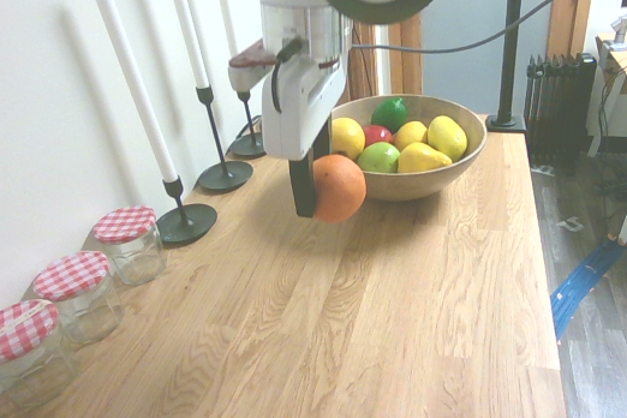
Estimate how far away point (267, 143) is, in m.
0.412
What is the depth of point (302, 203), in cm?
51.2
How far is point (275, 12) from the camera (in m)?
0.420
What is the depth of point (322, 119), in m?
0.481
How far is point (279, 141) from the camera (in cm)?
40.9
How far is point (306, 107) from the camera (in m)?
0.422
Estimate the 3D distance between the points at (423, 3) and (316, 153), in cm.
27.2
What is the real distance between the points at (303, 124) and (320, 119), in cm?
5.8
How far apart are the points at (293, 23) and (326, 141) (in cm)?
16.5
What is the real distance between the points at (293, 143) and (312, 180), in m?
0.094
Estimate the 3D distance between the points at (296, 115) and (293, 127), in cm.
1.1
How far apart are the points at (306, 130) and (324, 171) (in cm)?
14.5
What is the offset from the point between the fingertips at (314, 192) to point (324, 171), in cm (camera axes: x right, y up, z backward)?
1.1, 2.4, -1.8
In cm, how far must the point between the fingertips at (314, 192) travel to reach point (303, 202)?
3.9
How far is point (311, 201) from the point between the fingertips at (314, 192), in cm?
4.1
